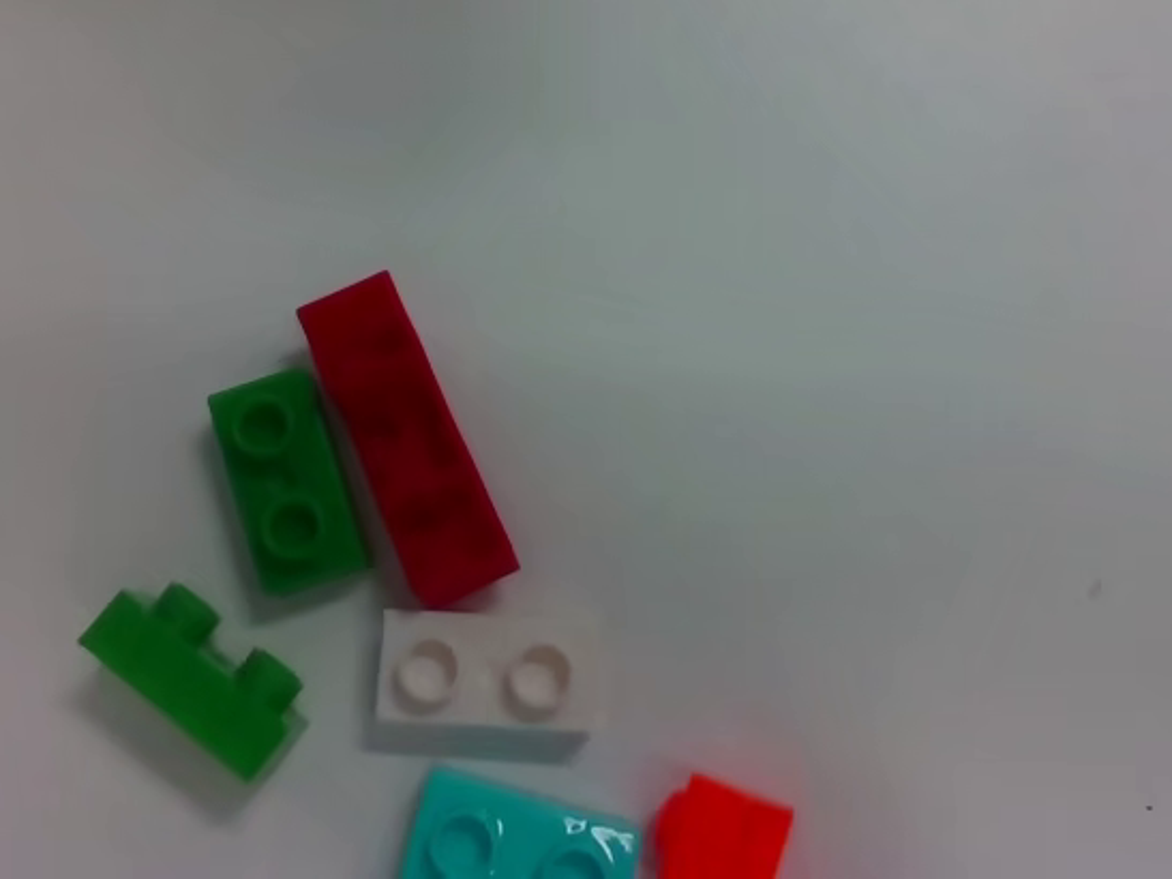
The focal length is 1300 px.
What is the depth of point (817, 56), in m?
0.206
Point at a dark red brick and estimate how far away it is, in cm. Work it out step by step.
Position in the image: (406, 440)
Opposite edges: (340, 292), (472, 592)
Span in pixels = √((472 - 340)² + (592 - 292)²) = 328 px
True span ≈ 4.8 cm
Depth = focal length × true span / span in pixels = 1300 × 4.8 / 328 = 19.0 cm
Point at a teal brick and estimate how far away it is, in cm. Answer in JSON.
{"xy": [519, 839], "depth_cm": 17.7}
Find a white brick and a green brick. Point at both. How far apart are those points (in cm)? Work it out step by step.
White brick: at (478, 678), depth ≈ 17.9 cm
Green brick: at (286, 481), depth ≈ 18.5 cm
Difference in the image plane ≈ 3.8 cm
Depth difference = 18.5 - 17.9 = 0.6 cm
Straight-line distance = √(difference in the image plane² + depth difference²) = √(3.8² + 0.6²) = 3.8 cm
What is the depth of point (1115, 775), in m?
0.184
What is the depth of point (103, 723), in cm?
18.9
